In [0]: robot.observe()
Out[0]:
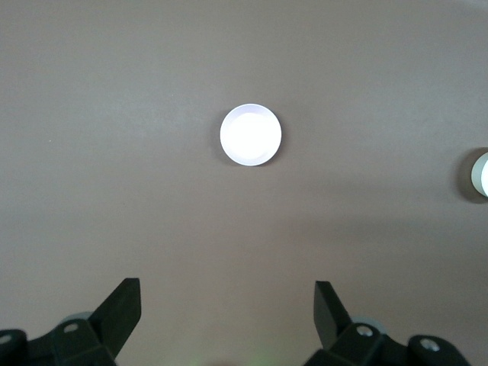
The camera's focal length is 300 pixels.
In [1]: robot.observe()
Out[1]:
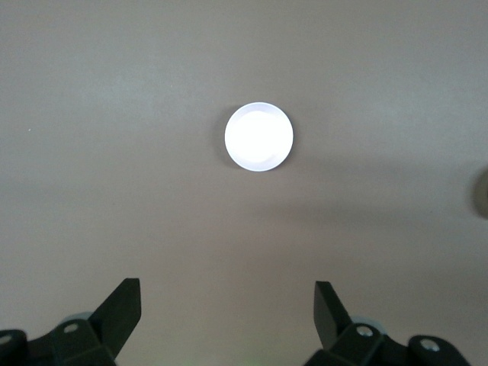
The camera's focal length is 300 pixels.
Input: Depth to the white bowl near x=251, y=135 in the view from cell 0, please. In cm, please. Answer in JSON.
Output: {"estimate_cm": 62}
